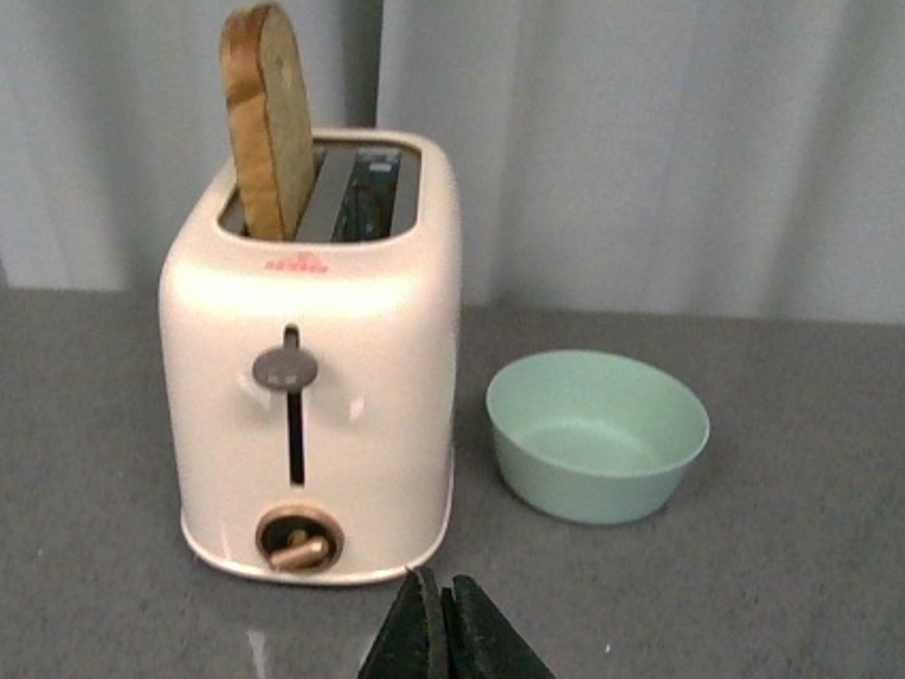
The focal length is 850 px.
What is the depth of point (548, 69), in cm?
56.5
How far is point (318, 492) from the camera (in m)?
0.362
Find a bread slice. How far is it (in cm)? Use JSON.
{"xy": [260, 56], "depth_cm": 34.9}
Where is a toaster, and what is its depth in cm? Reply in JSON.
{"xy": [311, 343], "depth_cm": 32.2}
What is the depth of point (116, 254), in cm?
66.9
